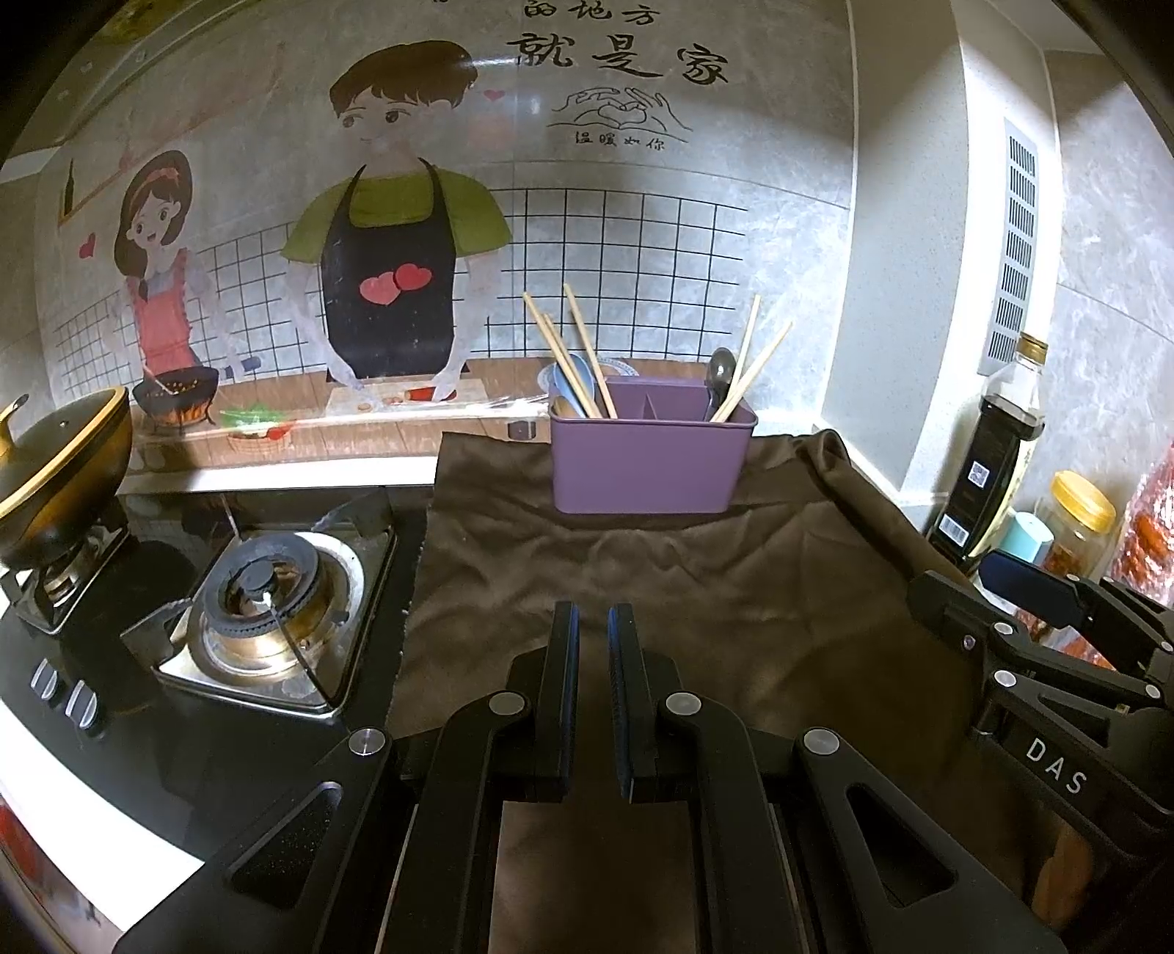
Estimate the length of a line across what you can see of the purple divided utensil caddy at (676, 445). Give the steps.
Actual span ≈ 17.9 cm
Edge pixels: (552, 445), (748, 445)
Apparent span = 748 − 552 = 196 px
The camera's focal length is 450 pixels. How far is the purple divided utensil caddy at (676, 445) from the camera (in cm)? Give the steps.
Distance from the camera = focal length × actual span ÷ apparent span = 450 × 17.9 ÷ 196 = 41.1 cm
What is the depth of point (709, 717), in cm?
7.3
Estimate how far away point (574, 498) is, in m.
0.428
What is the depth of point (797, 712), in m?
0.254
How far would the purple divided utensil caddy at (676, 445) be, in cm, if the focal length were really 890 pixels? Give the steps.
Distance from the camera = focal length × actual span ÷ apparent span = 890 × 17.9 ÷ 196 = 81.3 cm
